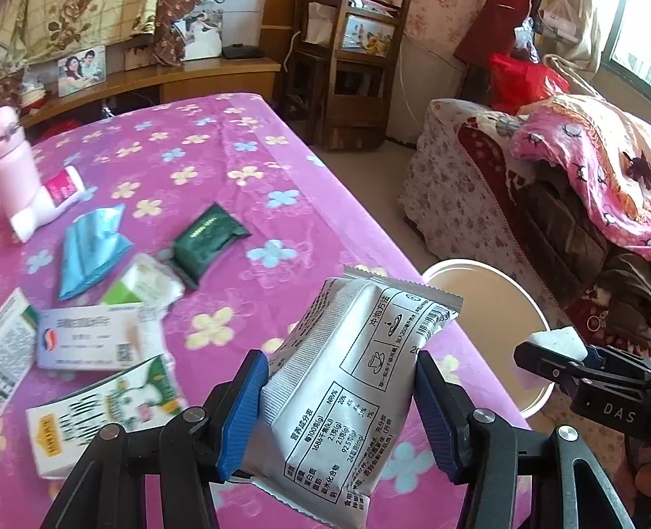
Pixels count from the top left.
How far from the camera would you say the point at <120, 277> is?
0.205 m
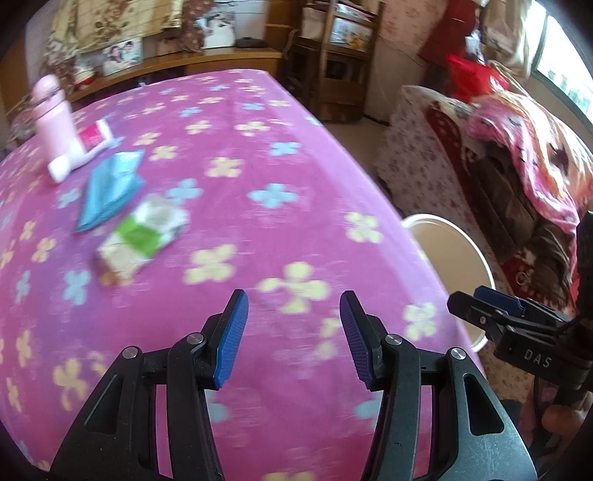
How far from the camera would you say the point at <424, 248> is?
0.432 m
